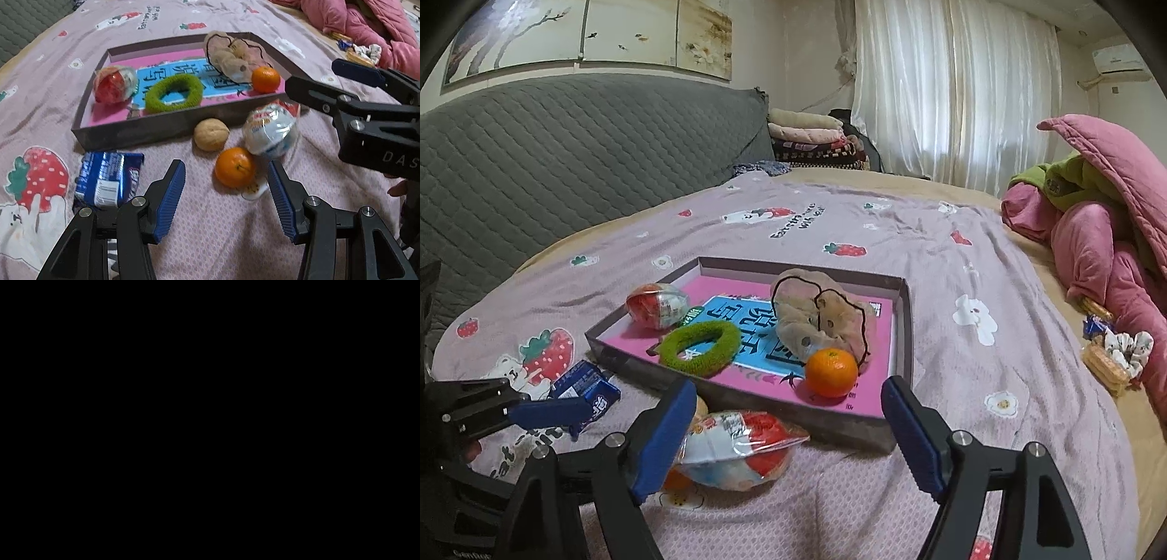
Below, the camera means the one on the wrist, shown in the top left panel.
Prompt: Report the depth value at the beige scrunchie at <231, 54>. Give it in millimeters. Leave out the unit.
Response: 254

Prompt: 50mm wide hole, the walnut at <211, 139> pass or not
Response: Yes.

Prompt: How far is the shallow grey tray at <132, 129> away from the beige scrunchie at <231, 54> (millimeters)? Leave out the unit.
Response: 161

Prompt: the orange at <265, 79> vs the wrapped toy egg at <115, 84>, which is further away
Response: orange

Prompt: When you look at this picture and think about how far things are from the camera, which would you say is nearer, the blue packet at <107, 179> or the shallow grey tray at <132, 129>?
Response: blue packet

